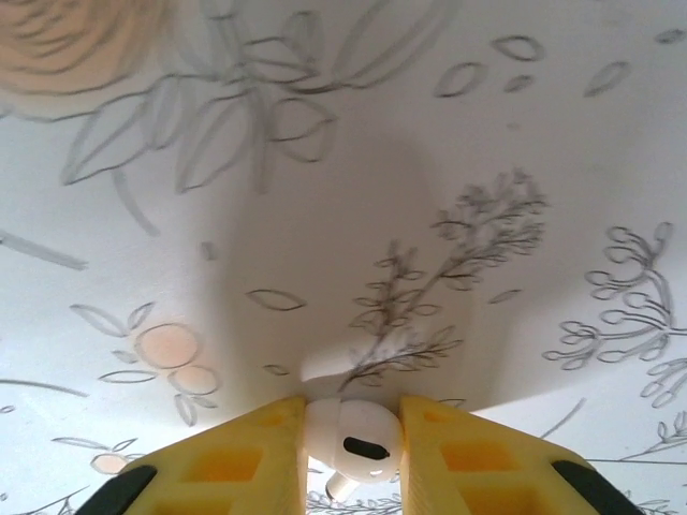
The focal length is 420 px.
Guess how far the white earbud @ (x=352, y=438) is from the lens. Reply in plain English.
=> The z-distance from the camera to the white earbud @ (x=352, y=438) is 3.2 inches.
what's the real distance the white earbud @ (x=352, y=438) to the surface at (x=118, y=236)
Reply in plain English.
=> The actual distance between the white earbud @ (x=352, y=438) and the surface at (x=118, y=236) is close to 2.2 inches.
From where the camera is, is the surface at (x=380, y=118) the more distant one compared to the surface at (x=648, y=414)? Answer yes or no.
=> No
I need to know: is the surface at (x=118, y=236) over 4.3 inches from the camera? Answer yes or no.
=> No
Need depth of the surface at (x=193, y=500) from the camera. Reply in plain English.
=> Seen from the camera, the surface at (x=193, y=500) lies at a depth of 2.3 inches.
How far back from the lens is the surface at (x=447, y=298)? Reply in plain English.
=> The range from the camera to the surface at (x=447, y=298) is 3.1 inches.
